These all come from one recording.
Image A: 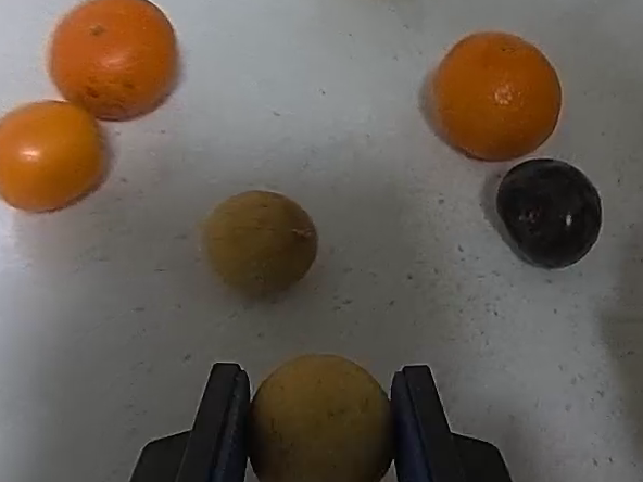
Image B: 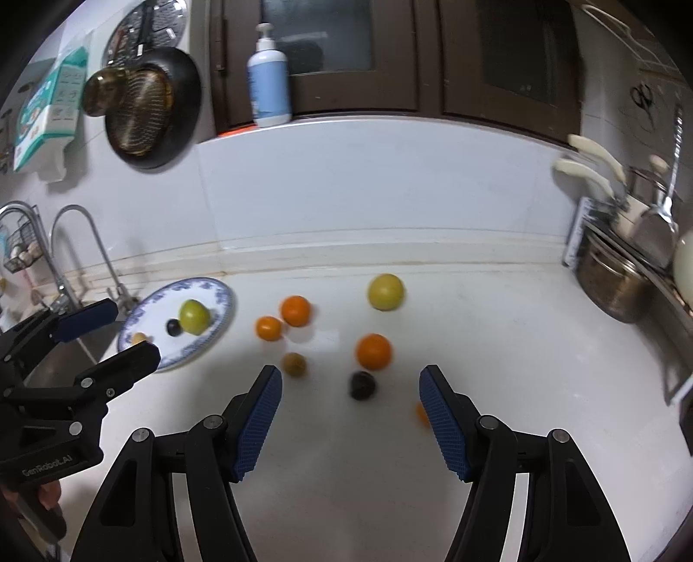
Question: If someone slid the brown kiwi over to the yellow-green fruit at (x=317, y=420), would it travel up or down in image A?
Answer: down

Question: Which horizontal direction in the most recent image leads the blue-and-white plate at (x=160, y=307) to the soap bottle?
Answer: right

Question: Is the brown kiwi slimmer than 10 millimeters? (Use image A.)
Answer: no

